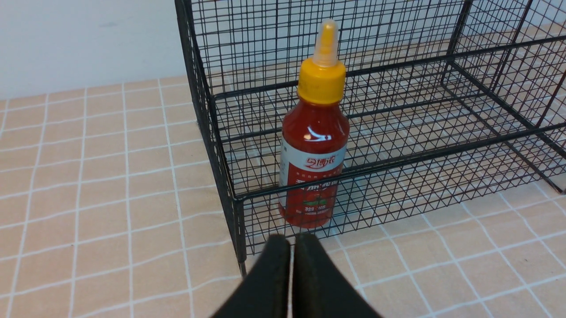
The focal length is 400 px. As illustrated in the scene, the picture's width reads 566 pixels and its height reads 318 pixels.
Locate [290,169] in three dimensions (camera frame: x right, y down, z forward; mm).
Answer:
(5, 4, 303)

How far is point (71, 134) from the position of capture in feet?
1.587

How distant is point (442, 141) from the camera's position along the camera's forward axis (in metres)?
0.491

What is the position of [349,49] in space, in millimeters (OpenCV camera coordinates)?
(102, -181, 628)

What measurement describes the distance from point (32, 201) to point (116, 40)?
0.234 meters

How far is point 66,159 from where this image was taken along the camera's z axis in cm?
45.3

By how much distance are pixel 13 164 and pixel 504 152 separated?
0.565 meters

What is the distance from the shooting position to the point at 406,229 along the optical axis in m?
0.390

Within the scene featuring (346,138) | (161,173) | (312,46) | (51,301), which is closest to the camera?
(346,138)

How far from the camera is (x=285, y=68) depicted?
1.977ft

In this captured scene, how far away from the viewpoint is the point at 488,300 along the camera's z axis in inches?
13.35

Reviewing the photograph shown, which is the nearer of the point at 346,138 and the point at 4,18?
the point at 346,138

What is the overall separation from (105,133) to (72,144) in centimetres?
3.8

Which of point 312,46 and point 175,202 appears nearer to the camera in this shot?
point 175,202

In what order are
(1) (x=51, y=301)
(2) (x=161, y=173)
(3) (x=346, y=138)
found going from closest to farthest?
(3) (x=346, y=138) < (1) (x=51, y=301) < (2) (x=161, y=173)

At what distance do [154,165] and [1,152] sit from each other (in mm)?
178

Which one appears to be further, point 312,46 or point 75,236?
point 312,46

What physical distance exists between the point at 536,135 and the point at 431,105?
0.131 m

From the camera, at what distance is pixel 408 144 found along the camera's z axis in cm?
48.7

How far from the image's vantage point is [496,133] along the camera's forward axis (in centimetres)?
50.3

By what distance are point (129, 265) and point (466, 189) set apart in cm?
34.2

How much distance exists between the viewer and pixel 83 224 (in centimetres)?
38.9

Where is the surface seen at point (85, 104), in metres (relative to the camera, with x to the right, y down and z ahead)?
(-0.262, -0.079, 0.528)
